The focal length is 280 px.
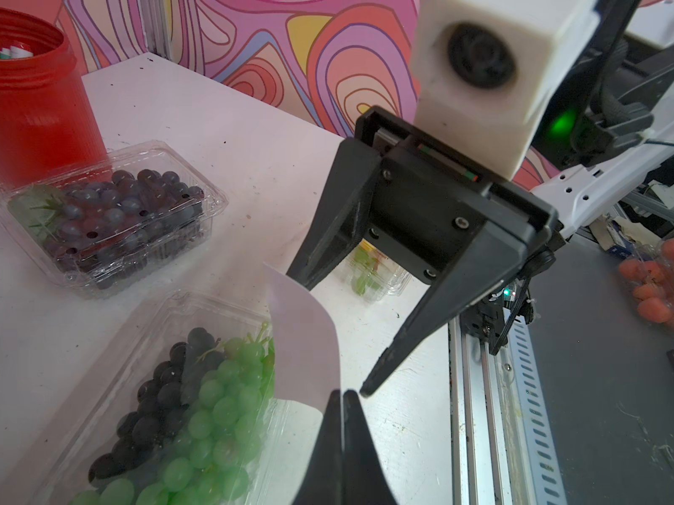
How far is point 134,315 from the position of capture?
0.967 ft

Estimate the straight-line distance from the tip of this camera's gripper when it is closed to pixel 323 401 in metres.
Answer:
0.014

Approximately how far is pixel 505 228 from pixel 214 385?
0.745 ft

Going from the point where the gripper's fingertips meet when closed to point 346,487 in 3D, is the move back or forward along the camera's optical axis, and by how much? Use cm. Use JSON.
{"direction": "back", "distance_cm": 3.6}

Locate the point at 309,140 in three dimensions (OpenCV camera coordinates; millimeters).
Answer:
(-56, -217, 582)

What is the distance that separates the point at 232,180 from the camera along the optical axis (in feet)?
1.484

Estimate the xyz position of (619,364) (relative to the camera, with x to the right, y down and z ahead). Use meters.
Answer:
(0.448, 0.167, 0.442)

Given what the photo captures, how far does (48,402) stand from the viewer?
0.779 ft

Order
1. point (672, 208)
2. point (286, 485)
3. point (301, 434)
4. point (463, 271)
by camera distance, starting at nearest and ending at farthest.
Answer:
point (463, 271) < point (286, 485) < point (301, 434) < point (672, 208)

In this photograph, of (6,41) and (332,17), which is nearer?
(6,41)

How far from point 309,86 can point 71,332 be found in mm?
589

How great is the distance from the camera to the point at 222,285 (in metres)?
0.340

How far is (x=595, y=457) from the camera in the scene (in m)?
0.340

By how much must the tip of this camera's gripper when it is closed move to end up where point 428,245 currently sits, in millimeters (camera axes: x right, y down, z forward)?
(47, -53, 53)

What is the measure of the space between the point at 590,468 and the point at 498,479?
13.3 cm

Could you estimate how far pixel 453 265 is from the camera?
0.114 meters

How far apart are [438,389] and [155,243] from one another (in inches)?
13.75

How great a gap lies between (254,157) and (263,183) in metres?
0.067

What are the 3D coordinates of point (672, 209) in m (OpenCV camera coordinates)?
(1.085, -0.130, 0.890)

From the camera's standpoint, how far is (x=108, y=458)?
202mm

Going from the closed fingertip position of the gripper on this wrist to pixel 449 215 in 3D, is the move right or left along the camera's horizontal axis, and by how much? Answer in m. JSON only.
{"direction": "right", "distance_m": 0.049}

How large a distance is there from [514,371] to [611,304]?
1.075ft

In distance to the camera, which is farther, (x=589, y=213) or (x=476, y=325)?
(x=476, y=325)

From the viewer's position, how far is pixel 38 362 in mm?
251

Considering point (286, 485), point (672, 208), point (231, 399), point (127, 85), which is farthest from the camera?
point (672, 208)

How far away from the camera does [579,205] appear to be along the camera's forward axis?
0.326 m

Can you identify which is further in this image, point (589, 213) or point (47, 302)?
point (589, 213)
